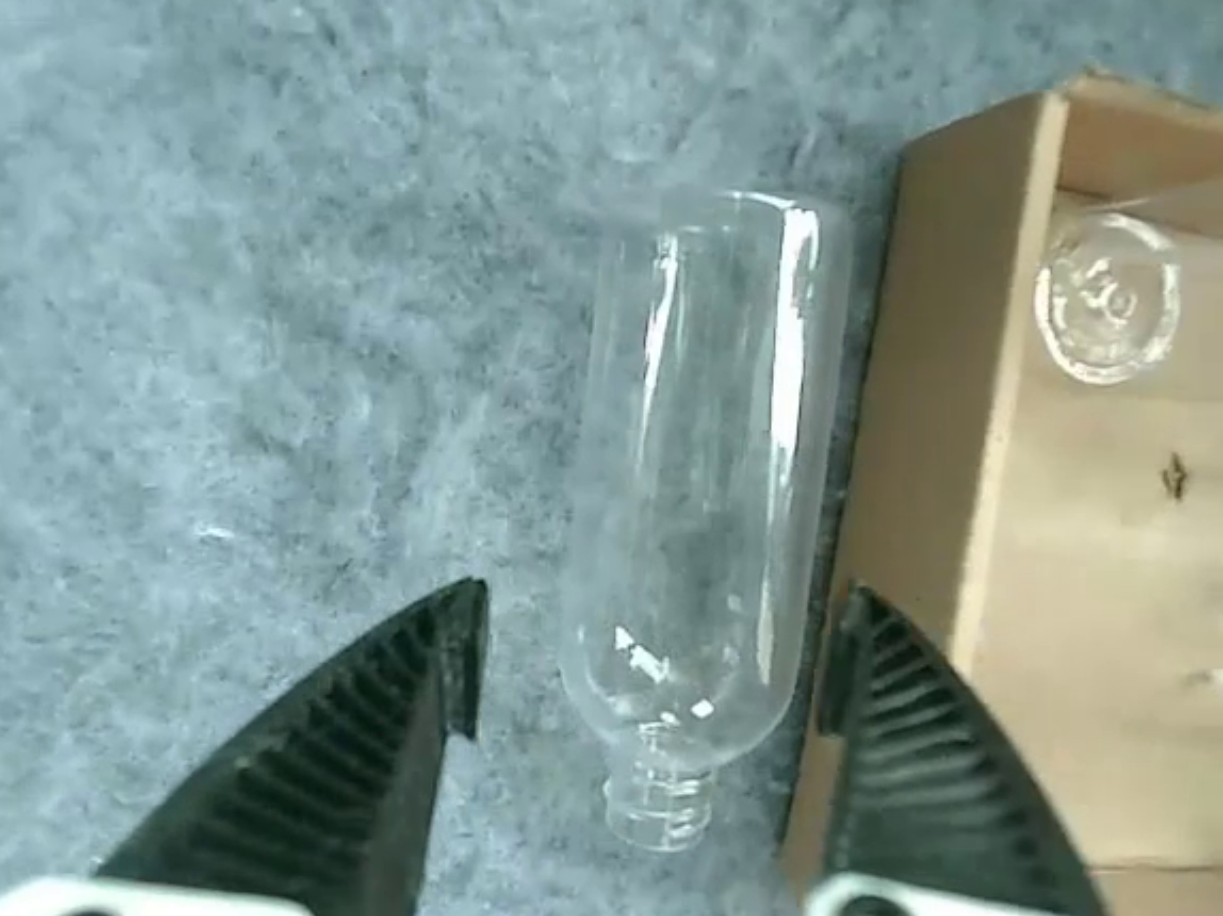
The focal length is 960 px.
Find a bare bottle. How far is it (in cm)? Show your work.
Location: (702, 473)
Opposite edges: (651, 848), (737, 191)
Size in pixels = √((737 - 651)² + (848 - 191)²) = 663 px
Real size ≈ 13.0 cm
Distance = focal length × real size / size in pixels = 960 × 13.0 / 663 = 18.8 cm
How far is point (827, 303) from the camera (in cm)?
19.3
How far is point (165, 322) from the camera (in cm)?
16.1
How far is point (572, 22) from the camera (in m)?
0.17
